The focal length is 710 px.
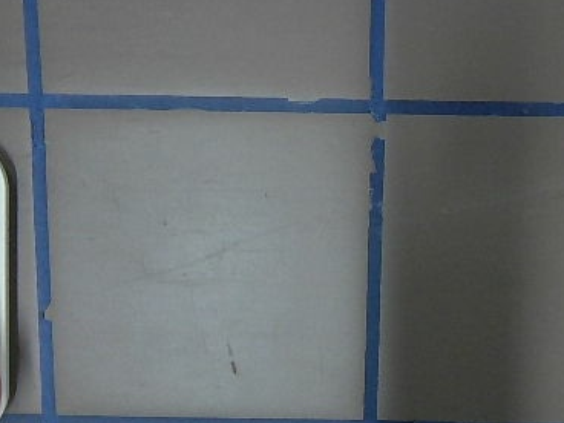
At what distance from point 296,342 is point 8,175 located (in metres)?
0.241

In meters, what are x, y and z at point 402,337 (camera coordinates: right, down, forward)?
(0.089, 0.094, 0.524)

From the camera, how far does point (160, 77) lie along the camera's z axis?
0.508m

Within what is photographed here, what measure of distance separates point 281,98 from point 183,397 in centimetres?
23.6

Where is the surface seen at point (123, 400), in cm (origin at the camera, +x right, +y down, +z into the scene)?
(-11.9, 14.3, 55.1)

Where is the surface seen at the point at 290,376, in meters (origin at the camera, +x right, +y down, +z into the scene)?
(0.007, 0.124, 0.536)

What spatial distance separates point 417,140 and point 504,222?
8.8 centimetres

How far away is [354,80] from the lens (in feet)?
1.626

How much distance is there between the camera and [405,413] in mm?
533

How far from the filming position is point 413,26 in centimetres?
48.6

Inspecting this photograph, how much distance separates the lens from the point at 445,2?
0.481m

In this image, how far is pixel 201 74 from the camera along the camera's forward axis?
0.505 m

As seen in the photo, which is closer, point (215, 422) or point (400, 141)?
point (400, 141)

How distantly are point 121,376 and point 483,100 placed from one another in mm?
335

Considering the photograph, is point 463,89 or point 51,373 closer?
point 463,89

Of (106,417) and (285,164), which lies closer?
(285,164)

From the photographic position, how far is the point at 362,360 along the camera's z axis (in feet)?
1.736

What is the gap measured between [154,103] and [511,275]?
0.935ft

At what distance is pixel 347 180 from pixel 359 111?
5.0cm

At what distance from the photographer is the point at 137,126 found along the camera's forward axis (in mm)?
515

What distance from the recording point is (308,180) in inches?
20.10
